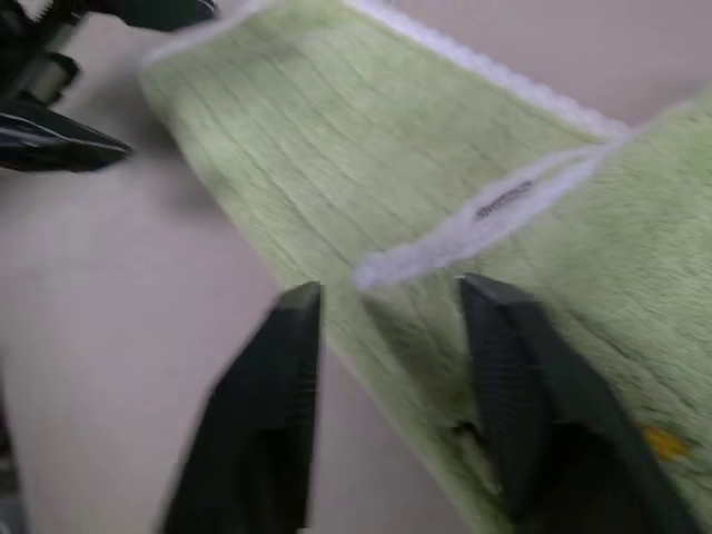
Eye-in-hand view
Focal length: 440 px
- true distance the spot at 435,261 to the spot at 682,411: 6.1 cm
- the spot at 531,330 depth (from camera): 7.1 cm
- the spot at 306,89 camera range: 18.9 cm
